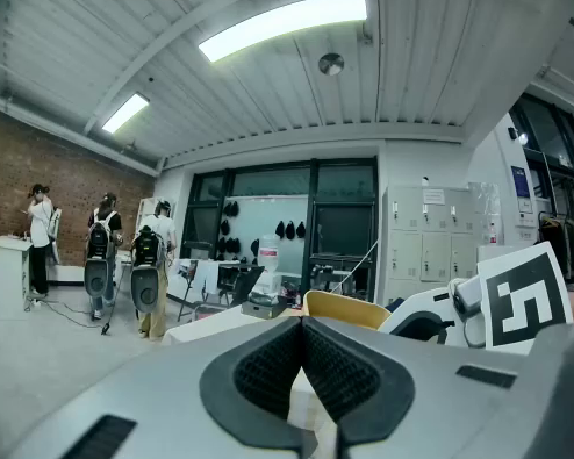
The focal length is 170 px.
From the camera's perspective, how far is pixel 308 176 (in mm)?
3158

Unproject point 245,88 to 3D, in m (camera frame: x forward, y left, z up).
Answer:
(2.017, 0.591, 1.910)

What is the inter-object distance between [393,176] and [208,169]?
3.87 meters

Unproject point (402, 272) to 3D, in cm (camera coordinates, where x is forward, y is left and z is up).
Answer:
(159.9, -121.5, -45.6)

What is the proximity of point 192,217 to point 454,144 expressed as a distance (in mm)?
5519

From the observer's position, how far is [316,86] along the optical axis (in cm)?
189.8

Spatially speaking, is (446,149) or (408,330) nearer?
(408,330)

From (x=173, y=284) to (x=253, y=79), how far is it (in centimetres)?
419.4

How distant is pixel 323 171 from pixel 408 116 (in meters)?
1.69

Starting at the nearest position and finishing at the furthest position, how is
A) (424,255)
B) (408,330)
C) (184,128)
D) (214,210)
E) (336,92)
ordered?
(408,330) < (424,255) < (336,92) < (184,128) < (214,210)

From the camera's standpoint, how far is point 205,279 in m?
2.27

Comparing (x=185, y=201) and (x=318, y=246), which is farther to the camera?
(x=185, y=201)

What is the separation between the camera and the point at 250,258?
3.23 m

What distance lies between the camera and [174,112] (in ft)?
7.96

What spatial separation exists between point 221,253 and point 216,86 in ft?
9.62

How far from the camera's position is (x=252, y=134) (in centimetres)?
308.6

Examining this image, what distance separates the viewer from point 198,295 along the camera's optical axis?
10.700ft

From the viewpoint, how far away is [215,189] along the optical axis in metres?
3.95

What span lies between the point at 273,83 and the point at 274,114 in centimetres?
62.1

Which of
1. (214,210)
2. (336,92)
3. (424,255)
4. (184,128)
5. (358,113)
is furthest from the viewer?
(214,210)

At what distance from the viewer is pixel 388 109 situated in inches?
80.54

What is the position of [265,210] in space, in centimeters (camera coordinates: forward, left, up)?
(327.7, 40.4, 34.9)
